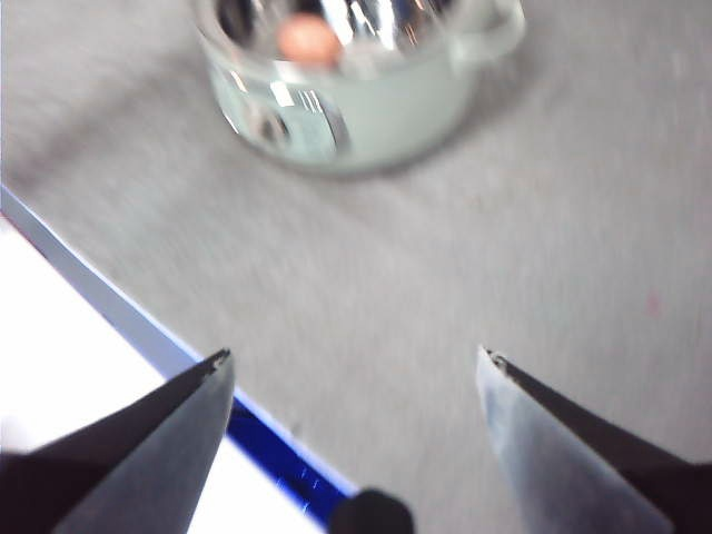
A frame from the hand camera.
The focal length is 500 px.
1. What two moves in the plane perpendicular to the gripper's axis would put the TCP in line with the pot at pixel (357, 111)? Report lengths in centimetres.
The in-plane displacement from the gripper axis to the pot at pixel (357, 111) amounts to 0.6 centimetres to the left and 4.4 centimetres up.
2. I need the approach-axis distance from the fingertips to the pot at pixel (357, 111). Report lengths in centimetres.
About 28.6 centimetres along the axis.
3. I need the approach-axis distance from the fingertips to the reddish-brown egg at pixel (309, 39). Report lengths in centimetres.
About 37.4 centimetres along the axis.
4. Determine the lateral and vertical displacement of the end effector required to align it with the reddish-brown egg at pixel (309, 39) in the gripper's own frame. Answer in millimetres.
Move 48 millimetres to the left and 97 millimetres up.
